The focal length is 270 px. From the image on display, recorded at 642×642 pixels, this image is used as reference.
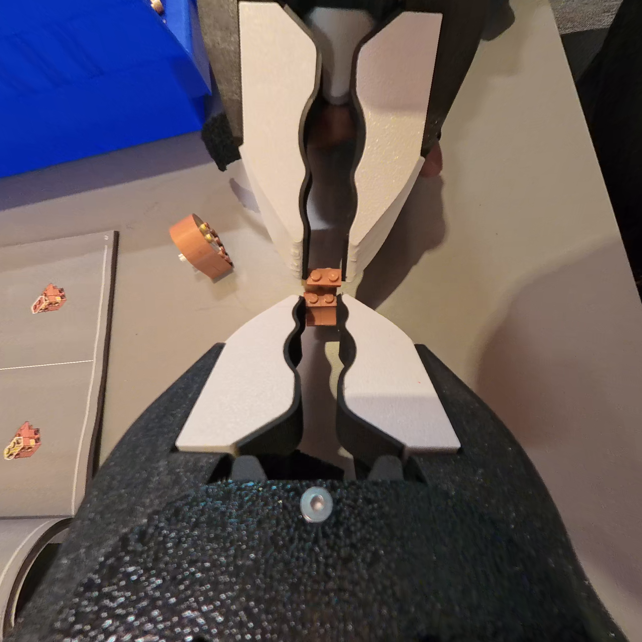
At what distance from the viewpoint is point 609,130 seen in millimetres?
171

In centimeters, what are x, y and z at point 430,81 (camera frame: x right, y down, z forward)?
(3.8, -8.3, 9.4)

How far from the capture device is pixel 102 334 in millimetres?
179

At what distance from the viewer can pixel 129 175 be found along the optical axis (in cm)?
20.9

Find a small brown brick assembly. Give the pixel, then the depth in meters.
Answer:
[321, 312], 0.137 meters

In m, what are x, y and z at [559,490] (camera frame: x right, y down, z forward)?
(0.119, 0.084, 0.134)

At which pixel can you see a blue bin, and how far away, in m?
(86, 86), 0.164 m

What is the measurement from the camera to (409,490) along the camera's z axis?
5.1 cm

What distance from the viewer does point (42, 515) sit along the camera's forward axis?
0.514 feet

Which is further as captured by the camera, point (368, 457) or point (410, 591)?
point (368, 457)

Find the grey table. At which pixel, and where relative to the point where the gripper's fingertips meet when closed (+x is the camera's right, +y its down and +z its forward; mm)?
[486,243], offset (102, -37, 22)

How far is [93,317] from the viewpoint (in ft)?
0.60

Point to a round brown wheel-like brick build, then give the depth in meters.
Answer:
(199, 246), 0.157 meters

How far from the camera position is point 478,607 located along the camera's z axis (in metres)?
0.04

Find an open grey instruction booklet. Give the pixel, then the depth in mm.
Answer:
(51, 347), 183 mm

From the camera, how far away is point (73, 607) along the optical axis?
3.8 cm

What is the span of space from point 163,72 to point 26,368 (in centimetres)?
21.1

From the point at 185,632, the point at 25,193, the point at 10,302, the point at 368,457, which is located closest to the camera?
the point at 185,632

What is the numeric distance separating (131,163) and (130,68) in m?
0.07

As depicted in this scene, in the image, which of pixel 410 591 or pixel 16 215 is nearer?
pixel 410 591

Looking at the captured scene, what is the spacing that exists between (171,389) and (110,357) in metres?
0.14
